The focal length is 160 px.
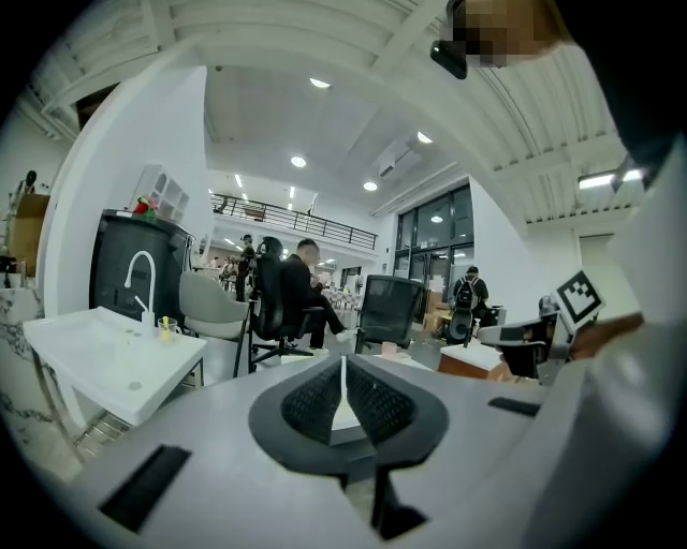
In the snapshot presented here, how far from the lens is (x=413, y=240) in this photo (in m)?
5.880

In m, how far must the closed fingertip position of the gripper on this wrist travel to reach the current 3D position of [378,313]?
1.371

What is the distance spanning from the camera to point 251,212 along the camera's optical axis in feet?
18.977

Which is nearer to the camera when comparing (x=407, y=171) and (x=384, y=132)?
(x=384, y=132)

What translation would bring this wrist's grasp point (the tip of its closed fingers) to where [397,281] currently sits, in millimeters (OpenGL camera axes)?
(452, -2, -1191)

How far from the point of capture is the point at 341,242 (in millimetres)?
6791

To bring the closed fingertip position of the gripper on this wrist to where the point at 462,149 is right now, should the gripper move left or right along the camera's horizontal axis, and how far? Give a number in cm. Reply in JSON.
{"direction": "right", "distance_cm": 118.8}

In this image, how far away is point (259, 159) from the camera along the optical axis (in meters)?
5.074

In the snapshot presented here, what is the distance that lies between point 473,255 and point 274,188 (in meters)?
7.516

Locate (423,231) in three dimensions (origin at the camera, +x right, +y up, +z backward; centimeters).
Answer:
(301.6, 162.9, -554.5)

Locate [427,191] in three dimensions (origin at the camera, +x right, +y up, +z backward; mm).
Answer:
(3001, 2935, -4940)

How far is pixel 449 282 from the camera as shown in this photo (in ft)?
14.118

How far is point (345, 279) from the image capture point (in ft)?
26.130

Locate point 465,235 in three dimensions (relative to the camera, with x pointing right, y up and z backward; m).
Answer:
(3.519, 1.132, -3.924)

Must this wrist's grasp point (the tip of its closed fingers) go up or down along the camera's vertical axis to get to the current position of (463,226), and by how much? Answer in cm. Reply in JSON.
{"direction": "up", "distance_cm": 148.0}

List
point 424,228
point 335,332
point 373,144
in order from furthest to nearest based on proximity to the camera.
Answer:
point 424,228 > point 373,144 > point 335,332

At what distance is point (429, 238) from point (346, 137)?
4438 mm

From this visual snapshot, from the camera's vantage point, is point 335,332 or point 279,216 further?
point 279,216

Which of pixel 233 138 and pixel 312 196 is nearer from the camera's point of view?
pixel 233 138

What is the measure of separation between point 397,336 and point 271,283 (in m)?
1.161

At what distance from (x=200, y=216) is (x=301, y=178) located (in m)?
4.550

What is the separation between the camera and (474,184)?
334.6 cm

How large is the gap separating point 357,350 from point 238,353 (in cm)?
75.5

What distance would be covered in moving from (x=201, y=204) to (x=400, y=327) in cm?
429.2

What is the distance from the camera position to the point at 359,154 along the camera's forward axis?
502.3cm

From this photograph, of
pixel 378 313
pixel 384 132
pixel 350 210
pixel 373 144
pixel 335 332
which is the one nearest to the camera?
pixel 378 313

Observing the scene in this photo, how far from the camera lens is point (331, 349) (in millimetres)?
2025
